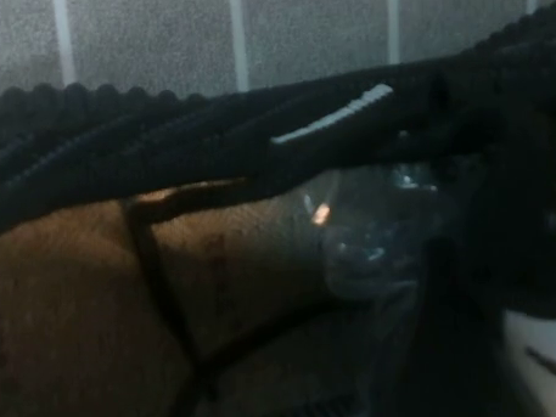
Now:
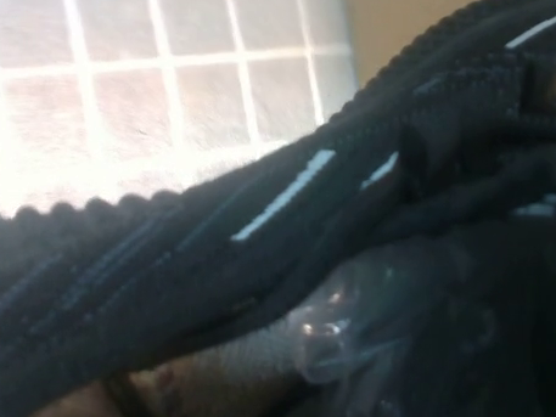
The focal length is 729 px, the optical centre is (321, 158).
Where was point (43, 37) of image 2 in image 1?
out of view
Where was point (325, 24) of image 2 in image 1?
out of view
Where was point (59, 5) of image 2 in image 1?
out of view
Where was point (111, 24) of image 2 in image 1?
out of view
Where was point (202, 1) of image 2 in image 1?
out of view
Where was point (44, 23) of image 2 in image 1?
out of view
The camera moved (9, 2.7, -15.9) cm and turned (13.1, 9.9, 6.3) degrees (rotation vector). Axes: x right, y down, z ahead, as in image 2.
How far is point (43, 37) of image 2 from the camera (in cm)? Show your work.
Match in image 1: out of view, so can't triangulate
Depth ≈ 33.9 cm
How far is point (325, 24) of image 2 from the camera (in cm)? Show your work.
Match in image 1: out of view, so can't triangulate
Depth ≈ 40.4 cm
